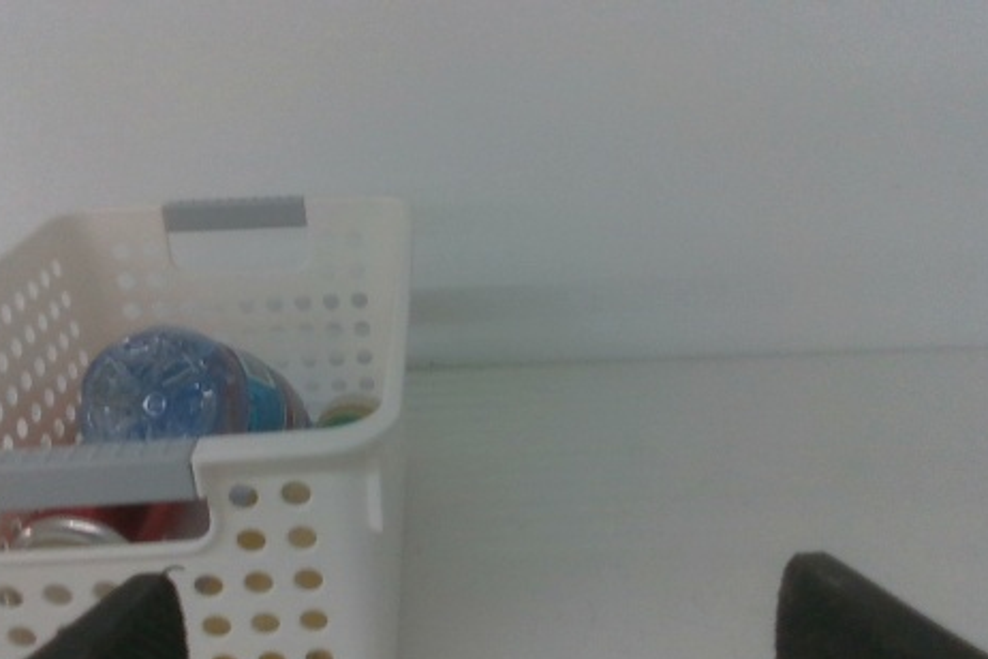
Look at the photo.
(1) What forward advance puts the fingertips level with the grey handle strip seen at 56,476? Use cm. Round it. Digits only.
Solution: 13
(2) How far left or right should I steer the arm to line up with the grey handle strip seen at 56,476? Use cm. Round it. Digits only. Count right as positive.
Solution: -11
